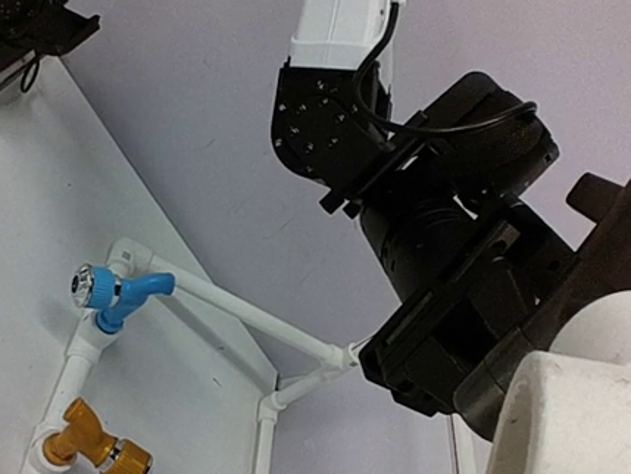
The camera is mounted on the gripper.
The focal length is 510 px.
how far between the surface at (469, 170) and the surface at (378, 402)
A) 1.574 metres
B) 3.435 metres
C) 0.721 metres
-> C) 0.721 metres
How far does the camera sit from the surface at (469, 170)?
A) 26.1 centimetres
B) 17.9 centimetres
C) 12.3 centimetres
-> A) 26.1 centimetres
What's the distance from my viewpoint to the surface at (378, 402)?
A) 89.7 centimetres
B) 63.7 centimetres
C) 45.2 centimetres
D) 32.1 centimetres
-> A) 89.7 centimetres
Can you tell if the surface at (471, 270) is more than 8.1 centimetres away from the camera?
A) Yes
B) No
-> A) Yes
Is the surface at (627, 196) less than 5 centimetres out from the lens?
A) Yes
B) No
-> B) No
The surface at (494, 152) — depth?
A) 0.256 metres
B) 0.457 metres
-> A) 0.256 metres
